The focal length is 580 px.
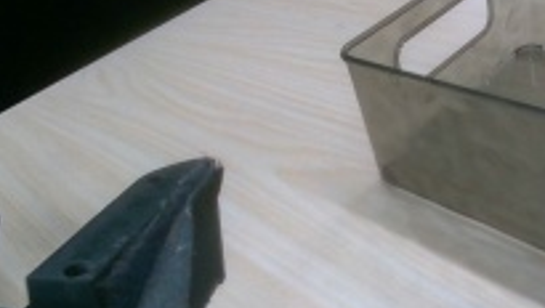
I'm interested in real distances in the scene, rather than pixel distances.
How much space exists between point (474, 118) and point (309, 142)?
0.495ft

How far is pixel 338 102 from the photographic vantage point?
37.4 centimetres

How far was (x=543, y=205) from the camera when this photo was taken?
8.26 inches

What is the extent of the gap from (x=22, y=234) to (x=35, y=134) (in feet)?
0.403

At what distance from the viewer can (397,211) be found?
0.280 metres

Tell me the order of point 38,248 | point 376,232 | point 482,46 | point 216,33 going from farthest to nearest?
point 216,33
point 38,248
point 482,46
point 376,232

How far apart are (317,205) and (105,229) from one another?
0.230 meters

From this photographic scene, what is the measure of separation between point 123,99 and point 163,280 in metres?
0.409

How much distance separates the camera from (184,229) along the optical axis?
8.6cm

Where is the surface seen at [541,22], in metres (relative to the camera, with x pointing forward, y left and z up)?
(0.336, -0.167, 0.083)

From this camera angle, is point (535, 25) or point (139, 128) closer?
point (535, 25)

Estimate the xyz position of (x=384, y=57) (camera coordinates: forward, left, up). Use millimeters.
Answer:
(278, -55, 48)

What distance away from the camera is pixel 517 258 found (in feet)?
0.767

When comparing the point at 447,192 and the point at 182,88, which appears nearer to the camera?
the point at 447,192

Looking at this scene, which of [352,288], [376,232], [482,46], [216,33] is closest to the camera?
[352,288]

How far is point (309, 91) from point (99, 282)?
33.7cm

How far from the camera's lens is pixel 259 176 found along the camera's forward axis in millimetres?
341

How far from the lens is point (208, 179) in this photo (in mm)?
95

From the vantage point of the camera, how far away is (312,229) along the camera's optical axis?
0.291 meters

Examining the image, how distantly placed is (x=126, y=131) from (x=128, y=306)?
1.212ft

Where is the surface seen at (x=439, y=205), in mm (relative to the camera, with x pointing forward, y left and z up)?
(273, -82, -25)

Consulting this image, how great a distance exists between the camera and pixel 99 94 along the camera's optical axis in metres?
0.491

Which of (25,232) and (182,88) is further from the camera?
(182,88)
